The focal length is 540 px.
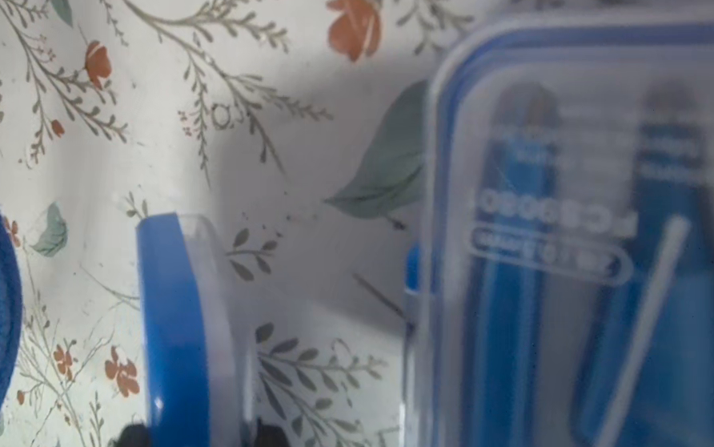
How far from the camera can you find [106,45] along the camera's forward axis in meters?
0.130

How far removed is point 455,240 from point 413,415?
44 millimetres

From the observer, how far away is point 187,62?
12.0cm

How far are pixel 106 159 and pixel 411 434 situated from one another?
0.332 feet

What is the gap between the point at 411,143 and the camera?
0.339 feet

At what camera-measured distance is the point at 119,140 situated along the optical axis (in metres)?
0.139

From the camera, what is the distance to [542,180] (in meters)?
0.082

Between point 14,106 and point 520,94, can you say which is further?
point 14,106

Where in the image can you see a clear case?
(689, 307)

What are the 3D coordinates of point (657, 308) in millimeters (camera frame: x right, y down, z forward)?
(36, 9, 82)

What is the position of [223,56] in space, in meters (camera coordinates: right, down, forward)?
(-0.030, -0.035, 0.115)

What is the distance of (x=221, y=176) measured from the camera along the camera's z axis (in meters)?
0.126

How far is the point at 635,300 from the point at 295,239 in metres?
0.062

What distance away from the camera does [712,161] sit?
7.5 cm

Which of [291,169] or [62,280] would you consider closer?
[291,169]

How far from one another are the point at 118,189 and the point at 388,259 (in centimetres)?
8.2

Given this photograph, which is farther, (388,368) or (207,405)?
(388,368)

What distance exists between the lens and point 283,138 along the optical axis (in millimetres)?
115
